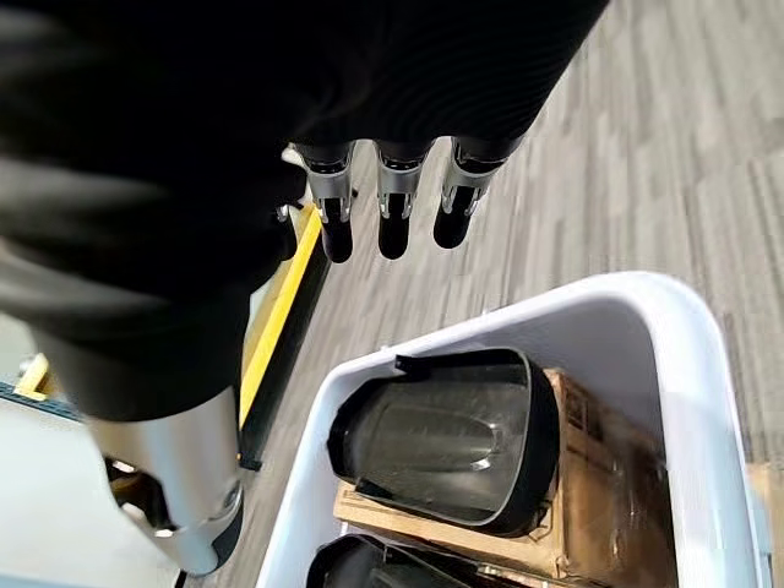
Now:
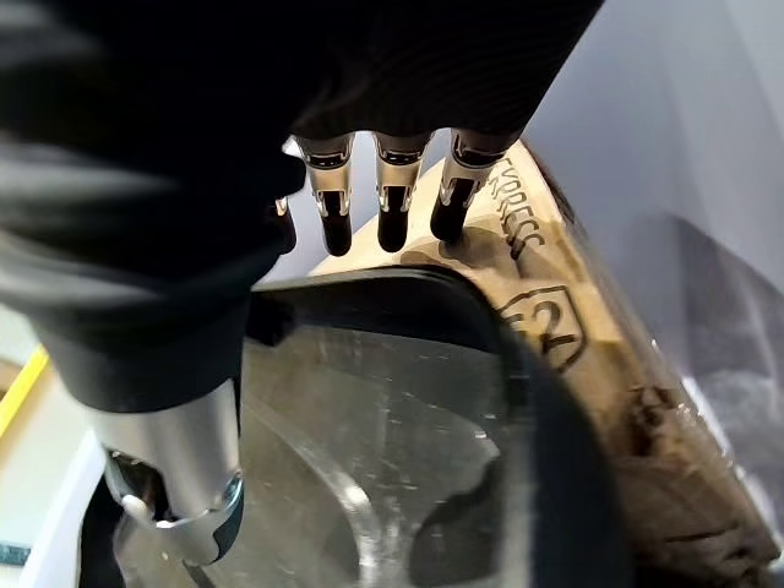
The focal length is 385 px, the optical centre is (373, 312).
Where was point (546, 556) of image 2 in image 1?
on the gripper
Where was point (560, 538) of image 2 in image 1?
on the gripper
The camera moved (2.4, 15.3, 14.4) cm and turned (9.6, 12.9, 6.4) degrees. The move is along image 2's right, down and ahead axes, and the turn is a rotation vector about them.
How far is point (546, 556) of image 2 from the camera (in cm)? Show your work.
Match in image 1: it moves with the camera, so can't triangulate
Depth by eye ≈ 6.5 cm
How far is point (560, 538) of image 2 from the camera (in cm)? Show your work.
Match in image 1: it moves with the camera, so can't triangulate
Depth by eye ≈ 6.9 cm
